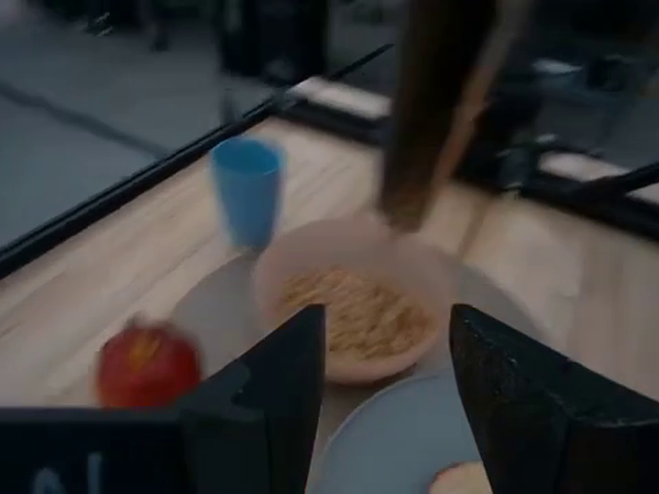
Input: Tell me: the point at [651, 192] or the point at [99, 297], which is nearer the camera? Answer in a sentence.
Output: The point at [99, 297] is the nearer one.
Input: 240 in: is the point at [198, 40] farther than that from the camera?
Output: no
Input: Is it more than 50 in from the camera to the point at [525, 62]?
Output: no
